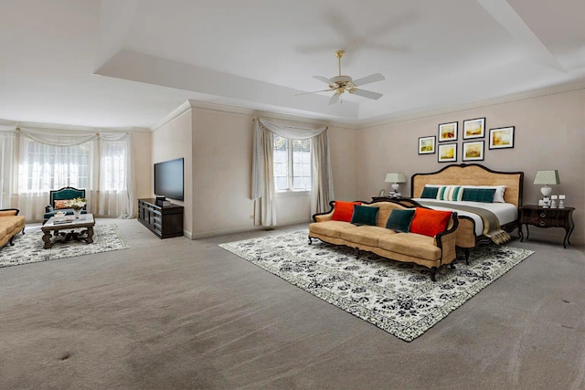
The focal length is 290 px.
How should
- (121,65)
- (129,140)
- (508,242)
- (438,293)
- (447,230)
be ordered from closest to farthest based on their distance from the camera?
1. (438,293)
2. (447,230)
3. (121,65)
4. (508,242)
5. (129,140)

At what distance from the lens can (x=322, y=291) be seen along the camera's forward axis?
308 centimetres

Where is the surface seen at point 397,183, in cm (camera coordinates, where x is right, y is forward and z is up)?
(258, 721, 29)

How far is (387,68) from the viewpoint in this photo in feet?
16.0

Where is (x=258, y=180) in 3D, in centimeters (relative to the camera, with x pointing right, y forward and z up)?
(-74, 634, 32)

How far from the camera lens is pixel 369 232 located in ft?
13.5

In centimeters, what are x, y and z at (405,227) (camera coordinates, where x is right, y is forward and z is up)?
(160, 414, -47)

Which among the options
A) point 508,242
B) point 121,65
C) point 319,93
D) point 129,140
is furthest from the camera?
point 129,140

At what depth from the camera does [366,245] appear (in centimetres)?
400

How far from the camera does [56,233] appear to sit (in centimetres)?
529

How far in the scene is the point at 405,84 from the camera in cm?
583

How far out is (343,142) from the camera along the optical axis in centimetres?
816

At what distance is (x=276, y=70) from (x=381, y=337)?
4.25 metres

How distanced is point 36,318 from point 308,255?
3099mm

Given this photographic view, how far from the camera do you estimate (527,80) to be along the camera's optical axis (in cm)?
500

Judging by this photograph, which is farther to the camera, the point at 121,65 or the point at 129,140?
the point at 129,140

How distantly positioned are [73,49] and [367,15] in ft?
11.6

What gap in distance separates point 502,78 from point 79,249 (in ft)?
25.7

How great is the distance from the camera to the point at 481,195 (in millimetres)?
5500

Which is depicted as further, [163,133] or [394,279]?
[163,133]

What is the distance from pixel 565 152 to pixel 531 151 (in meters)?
0.46

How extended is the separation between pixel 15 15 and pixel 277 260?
3.89 meters
